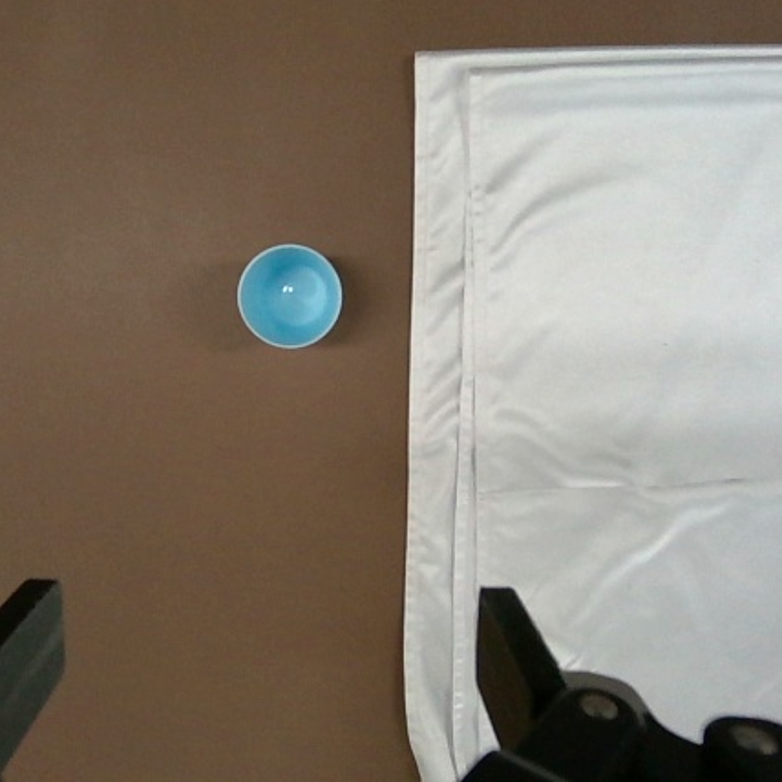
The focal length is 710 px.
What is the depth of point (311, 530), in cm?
62.1
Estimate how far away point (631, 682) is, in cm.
61.8
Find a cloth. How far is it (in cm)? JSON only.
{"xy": [653, 402], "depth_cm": 60.0}
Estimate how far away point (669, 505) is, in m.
0.605
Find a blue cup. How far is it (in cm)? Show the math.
Location: (287, 289)
Edge pixels: (289, 245), (289, 348)
Apparent span = 348 - 245 = 103 px
True span ~ 8.3 cm
Distance from the camera = focal length * true span / apparent span = 710 * 8.3 / 103 = 57.2 cm
